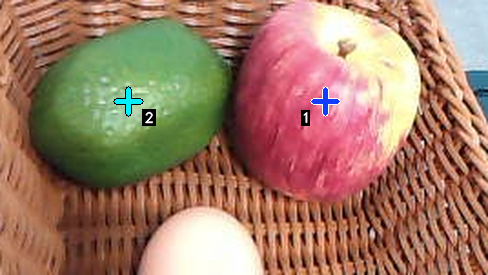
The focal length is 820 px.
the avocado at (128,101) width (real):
5 centimeters
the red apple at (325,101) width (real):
7 centimeters
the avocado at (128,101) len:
8 centimeters
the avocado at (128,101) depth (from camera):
29 centimeters
